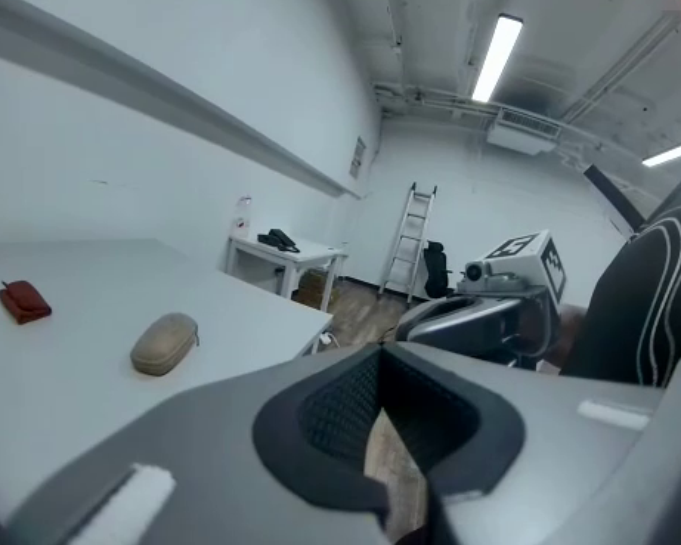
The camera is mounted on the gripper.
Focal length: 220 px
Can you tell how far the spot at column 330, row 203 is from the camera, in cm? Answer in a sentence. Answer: The camera sees the spot at column 330, row 203 at a depth of 278.6 cm.
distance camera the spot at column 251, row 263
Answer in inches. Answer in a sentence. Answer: In this image, the depth of the spot at column 251, row 263 is roughly 70.2 in.
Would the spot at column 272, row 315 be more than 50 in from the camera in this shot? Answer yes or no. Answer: No.
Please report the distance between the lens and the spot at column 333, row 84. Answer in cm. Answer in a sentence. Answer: Relative to the camera, the spot at column 333, row 84 sits at a depth of 161.9 cm.
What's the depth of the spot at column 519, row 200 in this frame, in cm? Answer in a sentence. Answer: From where the picture was taken, the spot at column 519, row 200 is about 260.5 cm away.
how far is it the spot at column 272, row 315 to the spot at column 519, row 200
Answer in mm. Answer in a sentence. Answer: The spot at column 272, row 315 and the spot at column 519, row 200 are 3703 mm apart.
